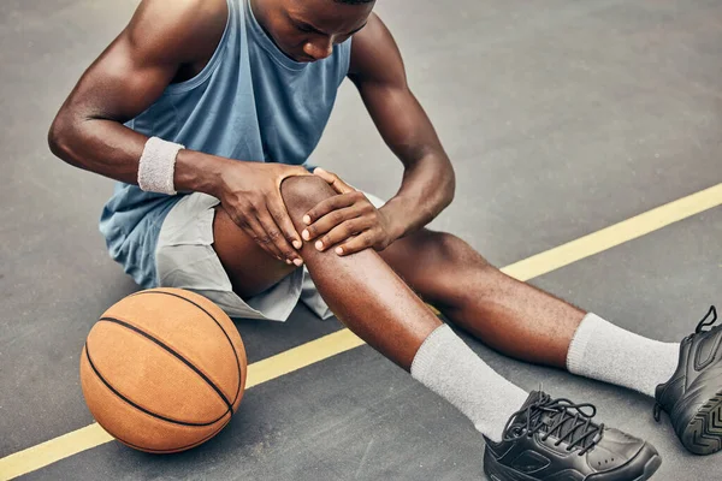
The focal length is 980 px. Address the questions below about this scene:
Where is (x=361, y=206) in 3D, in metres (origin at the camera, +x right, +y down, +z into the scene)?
(0.00, -0.10, 2.90)

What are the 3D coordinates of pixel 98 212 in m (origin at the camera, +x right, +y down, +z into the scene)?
(-1.13, -0.12, 4.19)

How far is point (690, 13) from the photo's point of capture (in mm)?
6078

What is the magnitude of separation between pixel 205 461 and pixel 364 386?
23.9 inches

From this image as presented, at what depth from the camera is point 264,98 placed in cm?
321

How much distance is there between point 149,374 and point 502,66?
336 centimetres

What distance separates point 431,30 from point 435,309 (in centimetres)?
272

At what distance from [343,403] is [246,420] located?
322 mm

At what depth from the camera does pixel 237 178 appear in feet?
9.58

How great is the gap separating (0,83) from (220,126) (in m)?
2.44

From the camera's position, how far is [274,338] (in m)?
3.51

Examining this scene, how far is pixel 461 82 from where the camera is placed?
5.30 m

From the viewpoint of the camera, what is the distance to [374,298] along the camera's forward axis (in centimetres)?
271

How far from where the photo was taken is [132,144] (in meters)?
2.96

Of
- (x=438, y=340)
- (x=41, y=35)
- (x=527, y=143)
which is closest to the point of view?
(x=438, y=340)

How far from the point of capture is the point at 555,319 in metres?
3.19

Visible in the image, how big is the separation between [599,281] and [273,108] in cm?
146

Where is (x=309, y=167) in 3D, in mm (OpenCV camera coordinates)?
(-186, -265, 3561)

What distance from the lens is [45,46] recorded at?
5500mm

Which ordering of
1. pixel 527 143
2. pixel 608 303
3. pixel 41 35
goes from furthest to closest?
pixel 41 35
pixel 527 143
pixel 608 303

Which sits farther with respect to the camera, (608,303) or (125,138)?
(608,303)

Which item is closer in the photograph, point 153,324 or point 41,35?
point 153,324

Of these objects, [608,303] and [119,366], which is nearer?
[119,366]
